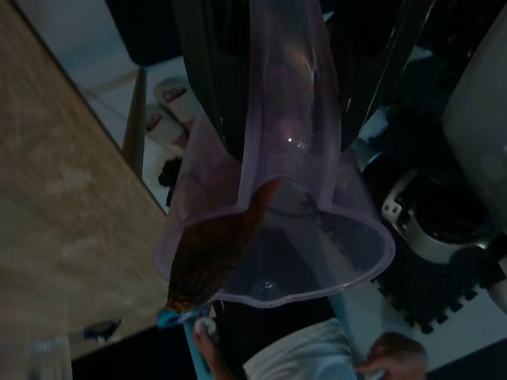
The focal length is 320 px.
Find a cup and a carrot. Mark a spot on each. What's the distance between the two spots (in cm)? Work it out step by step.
Cup: pixel (278, 237), depth ~ 15.9 cm
Carrot: pixel (214, 253), depth ~ 9.3 cm
Gap across the image ~ 2.5 cm
Depth gap = 15.9 - 9.3 = 6.6 cm
Straight-line distance = sqrt(gap across the image**2 + depth gap**2) = sqrt(2.5**2 + 6.6**2) = 7.1 cm
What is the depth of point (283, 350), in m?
0.957
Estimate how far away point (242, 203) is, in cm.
8.4
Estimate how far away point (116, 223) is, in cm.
26.6
